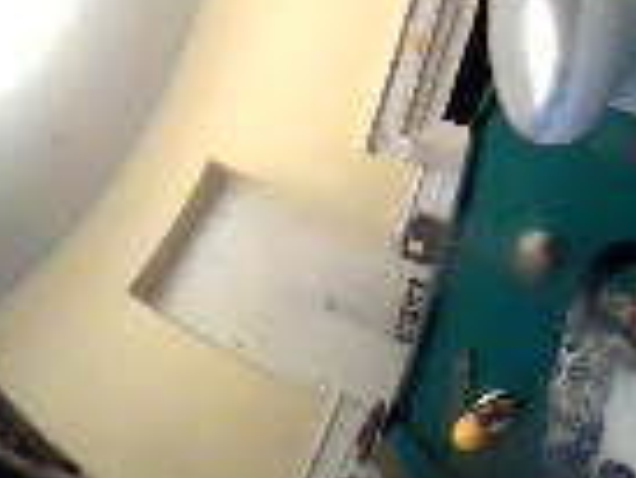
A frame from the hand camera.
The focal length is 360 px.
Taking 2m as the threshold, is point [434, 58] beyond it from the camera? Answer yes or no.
yes
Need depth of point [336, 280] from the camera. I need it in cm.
322.9cm
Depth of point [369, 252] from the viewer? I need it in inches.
129.5in
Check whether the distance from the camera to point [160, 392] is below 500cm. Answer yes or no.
yes
